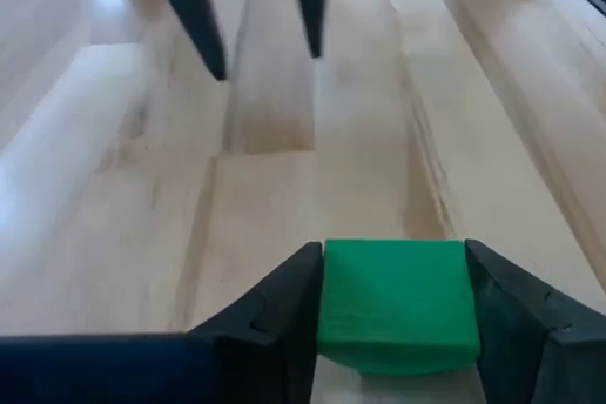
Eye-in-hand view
A gripper closing on the green block seen at 398,329 needs an opening of about 3.6 cm.
In this image, the depth of the green block seen at 398,329 is roughly 8.6 cm.
